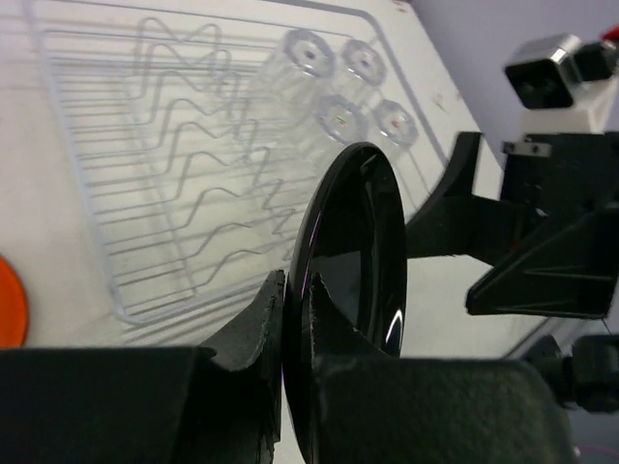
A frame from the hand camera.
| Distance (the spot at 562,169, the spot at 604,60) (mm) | 67 |
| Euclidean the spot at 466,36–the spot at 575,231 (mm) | 767 |
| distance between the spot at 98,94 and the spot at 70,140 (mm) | 65 |
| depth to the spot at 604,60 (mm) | 224 |
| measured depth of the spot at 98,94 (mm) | 394 |
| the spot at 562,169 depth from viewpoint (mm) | 233 |
